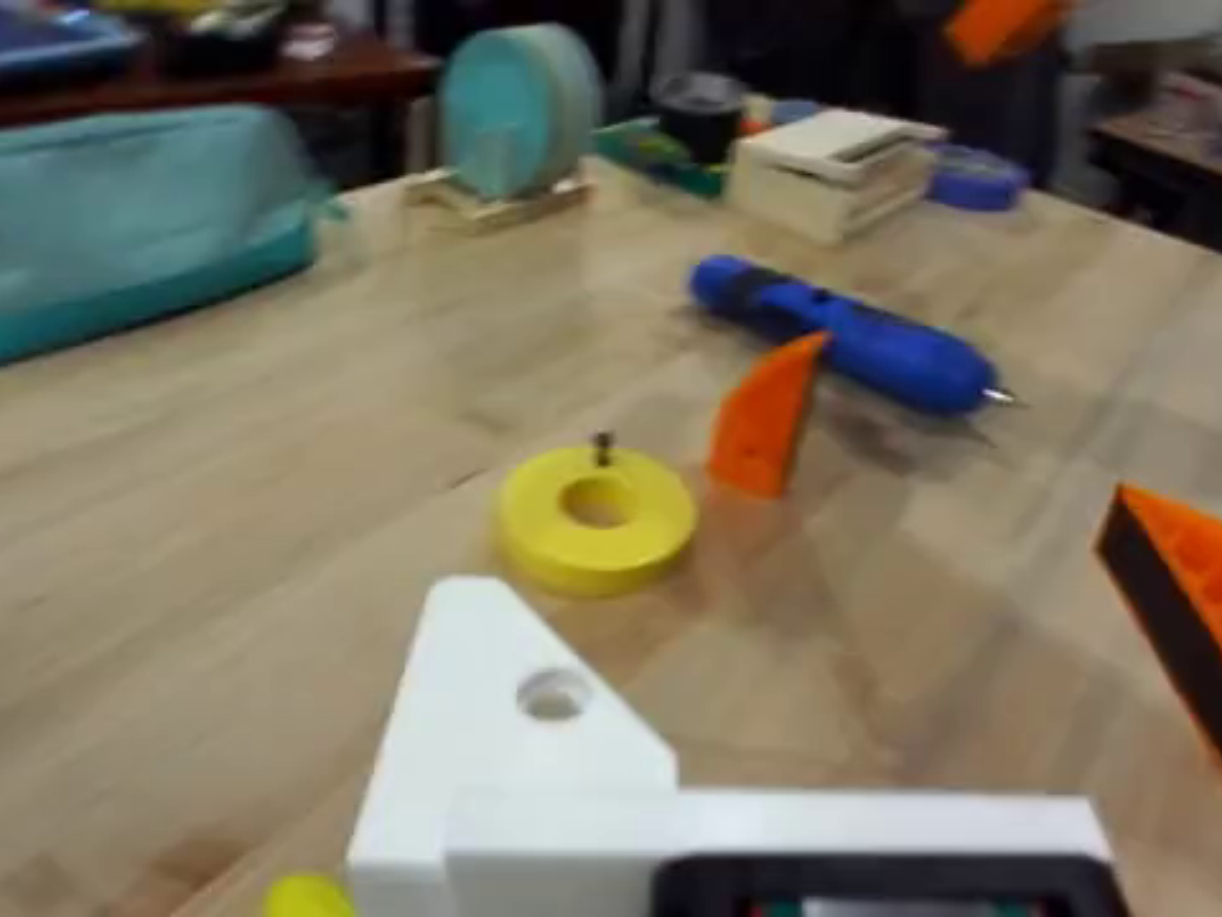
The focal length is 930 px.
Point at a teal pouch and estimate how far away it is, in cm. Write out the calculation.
Location: (95, 217)
Endpoints: (66, 121), (122, 330)
Span in pixels = √((122 - 66)² + (330 - 121)²) = 216 px
Actual span ≈ 10.8 cm
Distance = focal length · actual span / span in pixels = 930 · 10.8 / 216 = 46.5 cm
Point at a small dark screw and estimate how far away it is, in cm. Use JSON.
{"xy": [604, 452], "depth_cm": 44.5}
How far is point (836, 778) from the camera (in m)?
0.341
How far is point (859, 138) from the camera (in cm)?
80.5
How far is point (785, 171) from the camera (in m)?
0.747
